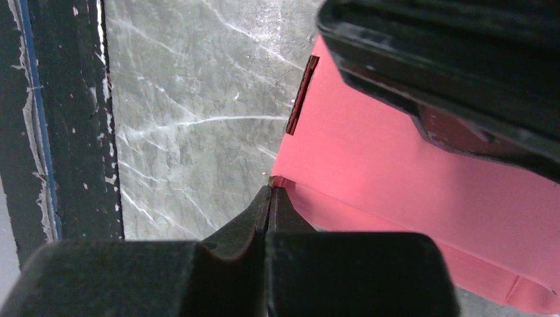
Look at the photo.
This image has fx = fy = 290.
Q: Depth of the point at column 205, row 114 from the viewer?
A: 0.169 m
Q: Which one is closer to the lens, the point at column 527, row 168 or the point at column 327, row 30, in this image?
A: the point at column 327, row 30
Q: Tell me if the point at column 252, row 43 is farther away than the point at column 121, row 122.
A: no
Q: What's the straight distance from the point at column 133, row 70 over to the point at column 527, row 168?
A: 0.196 m
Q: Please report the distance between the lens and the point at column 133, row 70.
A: 0.177 m
